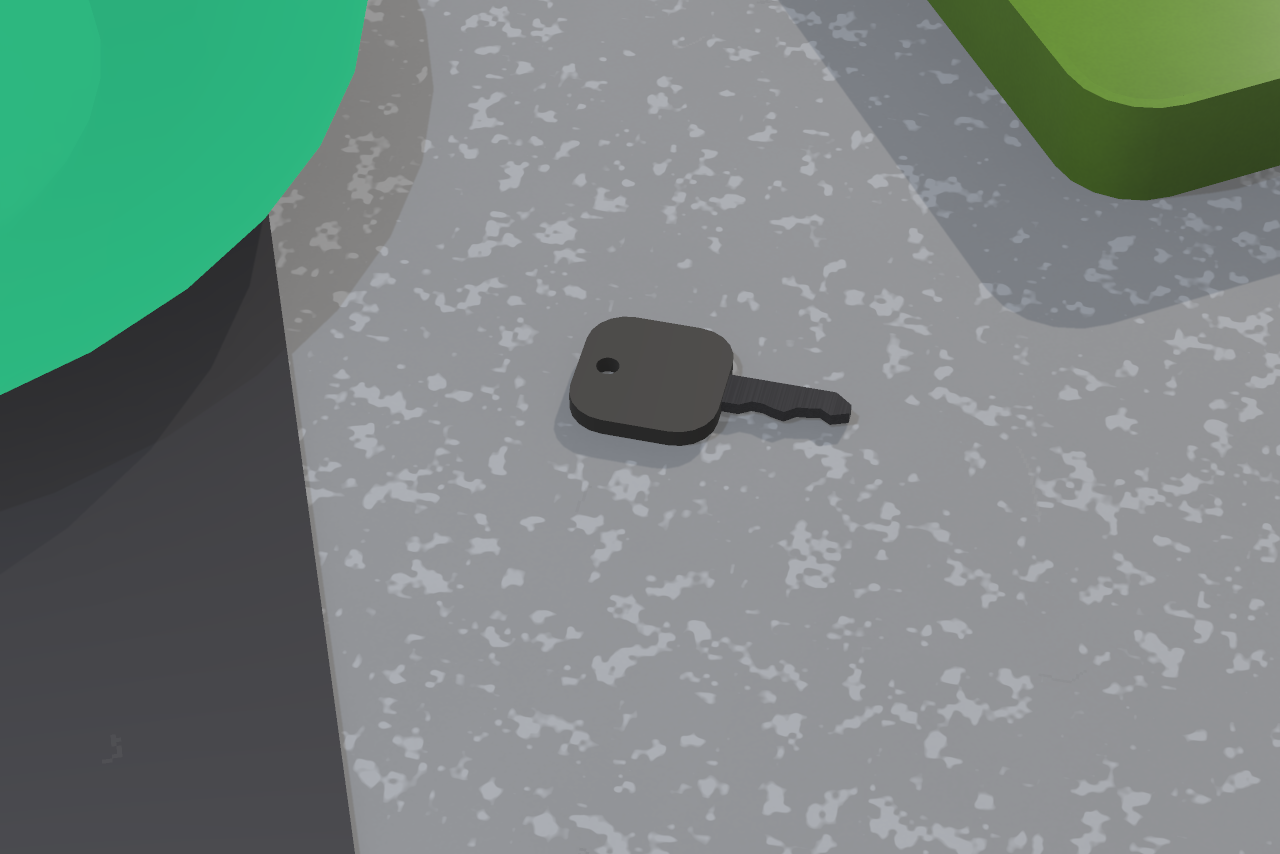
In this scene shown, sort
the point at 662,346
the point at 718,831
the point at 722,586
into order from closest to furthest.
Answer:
the point at 718,831
the point at 722,586
the point at 662,346

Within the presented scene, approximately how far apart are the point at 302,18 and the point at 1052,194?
0.460ft

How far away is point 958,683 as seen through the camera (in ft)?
1.634

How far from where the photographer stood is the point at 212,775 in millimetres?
482

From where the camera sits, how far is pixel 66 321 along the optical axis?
52.5 centimetres

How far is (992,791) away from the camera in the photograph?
483mm

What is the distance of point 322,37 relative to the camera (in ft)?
1.888

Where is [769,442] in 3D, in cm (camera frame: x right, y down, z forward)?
(2.2, 0.3, 53.5)

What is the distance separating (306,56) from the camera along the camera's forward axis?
0.573 metres

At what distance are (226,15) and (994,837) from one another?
221mm

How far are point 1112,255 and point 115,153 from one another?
0.587 feet

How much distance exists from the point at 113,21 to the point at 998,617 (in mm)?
211

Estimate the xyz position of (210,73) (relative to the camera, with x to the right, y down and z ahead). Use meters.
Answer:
(-0.078, -0.064, 0.580)

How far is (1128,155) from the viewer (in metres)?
0.571

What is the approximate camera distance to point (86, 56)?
0.596m

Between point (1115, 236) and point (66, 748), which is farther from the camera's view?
point (1115, 236)

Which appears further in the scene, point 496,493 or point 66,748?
point 496,493

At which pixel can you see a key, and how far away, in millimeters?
[677,385], 539 millimeters
